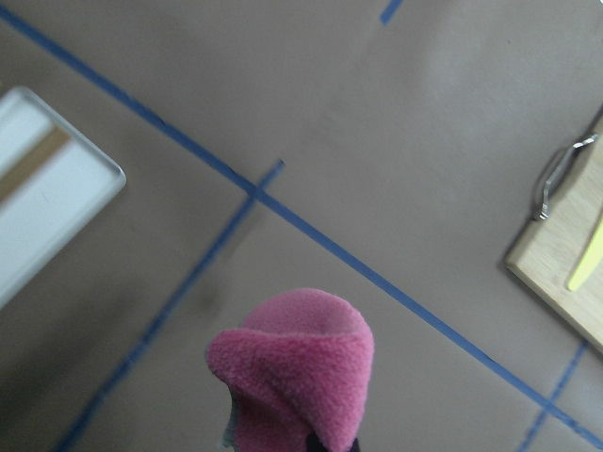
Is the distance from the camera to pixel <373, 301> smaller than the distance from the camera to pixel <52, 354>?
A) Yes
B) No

B

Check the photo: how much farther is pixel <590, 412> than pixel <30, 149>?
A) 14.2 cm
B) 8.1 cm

A

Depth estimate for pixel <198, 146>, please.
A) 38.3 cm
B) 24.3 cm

A

